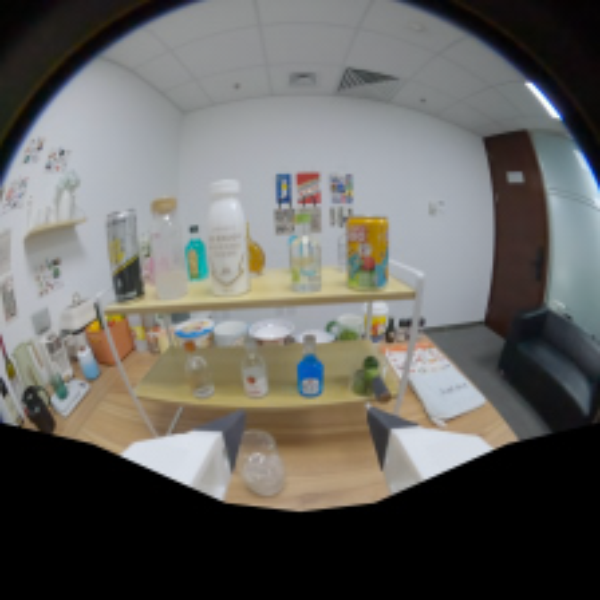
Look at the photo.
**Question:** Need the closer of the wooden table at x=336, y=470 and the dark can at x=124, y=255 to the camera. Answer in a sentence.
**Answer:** When the wooden table at x=336, y=470 and the dark can at x=124, y=255 are compared by distance to the camera, the closer is the dark can.

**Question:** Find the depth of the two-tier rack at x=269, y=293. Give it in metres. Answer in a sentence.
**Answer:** The distance from the camera to the two-tier rack at x=269, y=293 is 0.30 metres.

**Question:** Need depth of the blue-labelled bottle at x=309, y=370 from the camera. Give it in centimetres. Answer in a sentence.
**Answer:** The camera sees the blue-labelled bottle at x=309, y=370 at a depth of 33 centimetres.

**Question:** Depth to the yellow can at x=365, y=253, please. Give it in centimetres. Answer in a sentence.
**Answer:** The yellow can at x=365, y=253 has a depth from the camera of 27 centimetres.

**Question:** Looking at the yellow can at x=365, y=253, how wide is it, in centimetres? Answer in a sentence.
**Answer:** The physical width of the yellow can at x=365, y=253 comes out to 5 centimetres.

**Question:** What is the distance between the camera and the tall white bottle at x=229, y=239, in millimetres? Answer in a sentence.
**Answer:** The depth of the tall white bottle at x=229, y=239 is 267 millimetres.

